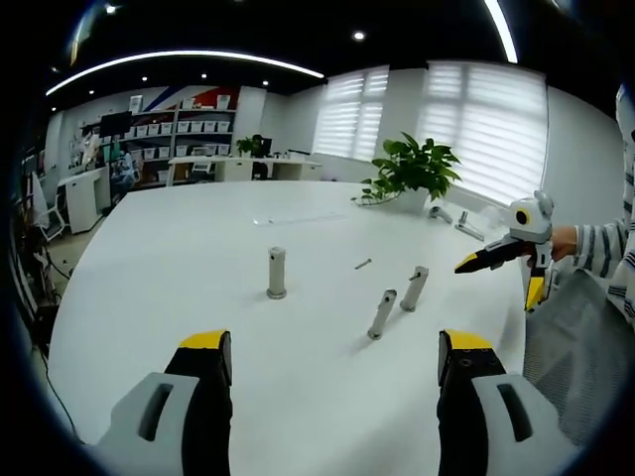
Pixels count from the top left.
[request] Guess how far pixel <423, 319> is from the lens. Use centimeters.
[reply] 26.2cm.
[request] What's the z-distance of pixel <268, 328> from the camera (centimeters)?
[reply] 21.0cm.
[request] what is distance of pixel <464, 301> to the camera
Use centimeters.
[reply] 31.1cm.
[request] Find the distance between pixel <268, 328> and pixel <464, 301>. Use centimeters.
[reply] 32.3cm.
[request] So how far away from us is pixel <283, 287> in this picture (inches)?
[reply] 10.4in.
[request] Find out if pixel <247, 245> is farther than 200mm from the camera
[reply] Yep.
